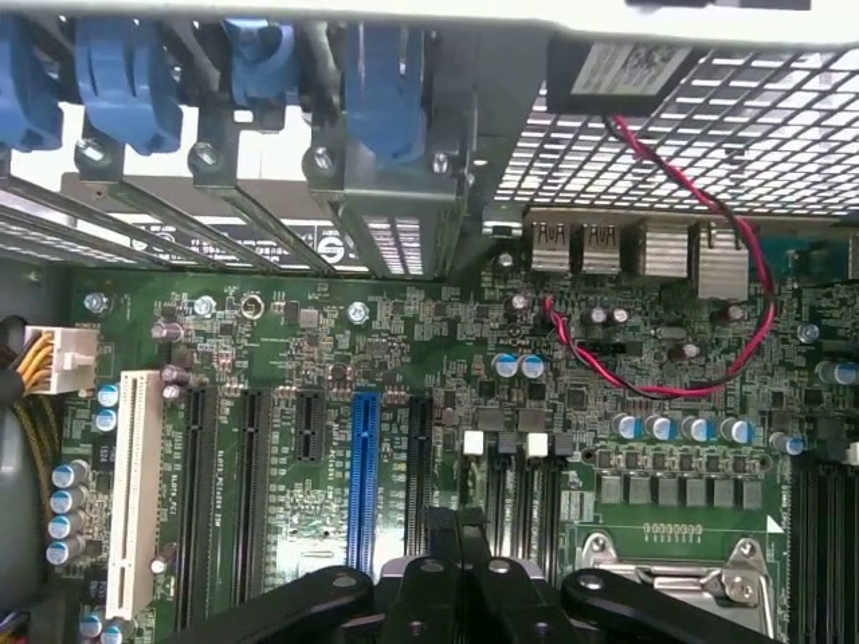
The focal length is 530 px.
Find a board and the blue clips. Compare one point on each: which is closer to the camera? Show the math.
Board: at (403, 391), depth ≈ 19.9 cm
Blue clips: at (122, 67), depth ≈ 7.8 cm
Depths: 7.8 < 19.9
Closer to the camera: blue clips
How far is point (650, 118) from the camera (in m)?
0.102
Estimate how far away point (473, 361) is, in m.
0.199
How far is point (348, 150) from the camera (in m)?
0.089
